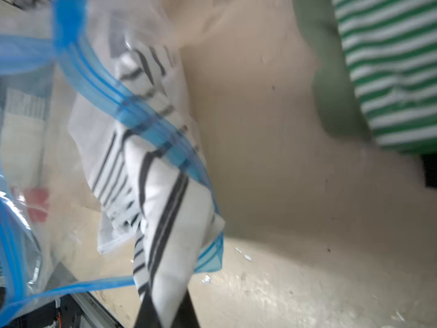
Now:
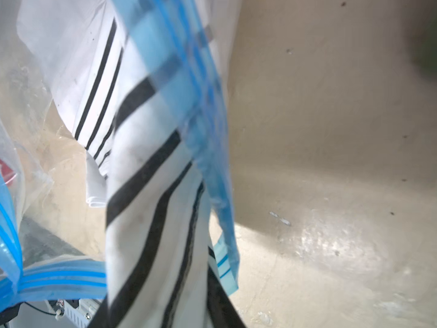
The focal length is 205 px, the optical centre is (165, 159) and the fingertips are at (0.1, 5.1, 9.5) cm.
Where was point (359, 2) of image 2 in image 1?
[284, 87]
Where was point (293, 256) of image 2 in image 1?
[256, 293]
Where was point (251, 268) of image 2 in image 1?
[222, 306]
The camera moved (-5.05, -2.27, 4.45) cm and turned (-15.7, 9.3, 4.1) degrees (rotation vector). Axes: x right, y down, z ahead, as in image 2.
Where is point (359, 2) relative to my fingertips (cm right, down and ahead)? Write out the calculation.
In image 1: (284, 87)
Lens distortion: small
Without the rotation = (284, 87) rotated by (15.7, -9.3, -4.1) degrees = (249, 16)
Parallax in x = 249 - 359 = -110 px
Pixels from centre = 249 - 165 = 84 px
Depth = (focal length × move right - pixels from centre × move ahead) / parallax = (205 × (-5.05) - 84 × 4.45) / (-110) = (-1035.25 - 373.8) / (-110) = -1409.05 / (-110) = 12.8 cm
Right of the camera ≈ 12.2 cm
Down from the camera ≈ -9.2 cm
From the fingertips = (right, down, depth) - fingertips = (12.2, -9.2, 12.8) - (0.1, 5.1, 9.5) = (12.1, -14.3, 3.3) cm
If I closed now, would that point be between the fingertips? no
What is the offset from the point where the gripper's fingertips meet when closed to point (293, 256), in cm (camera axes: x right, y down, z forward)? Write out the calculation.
In image 1: (256, 293)
Lens distortion: small
Without the rotation = (256, 293) rotated by (15.7, -9.3, -4.1) degrees = (216, 214)
Parallax in x = 216 - 293 = -77 px
Pixels from centre = 216 - 165 = 51 px
Depth = (focal length × move right - pixels from centre × move ahead) / parallax = (205 × (-5.05) - 51 × 4.45) / (-77) = (-1035.25 - 226.95) / (-77) = -1262.2 / (-77) = 16.4 cm
Right of the camera ≈ 10.2 cm
Down from the camera ≈ 7.2 cm
From the fingertips = (right, down, depth) - fingertips = (10.2, 7.2, 16.4) - (0.1, 5.1, 9.5) = (10.1, 2.1, 6.9) cm
If I closed now, would that point be between the fingertips? no
